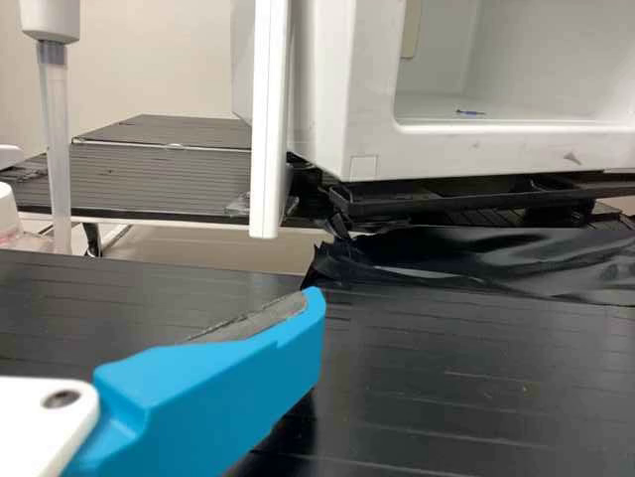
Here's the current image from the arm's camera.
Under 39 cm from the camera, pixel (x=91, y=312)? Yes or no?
yes
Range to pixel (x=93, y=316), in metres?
0.176 m
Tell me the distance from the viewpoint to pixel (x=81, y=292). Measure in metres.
0.192 m
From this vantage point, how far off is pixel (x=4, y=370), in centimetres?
14.6 cm
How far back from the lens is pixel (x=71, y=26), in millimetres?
228 mm
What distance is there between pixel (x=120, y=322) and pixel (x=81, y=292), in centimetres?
3.2 cm
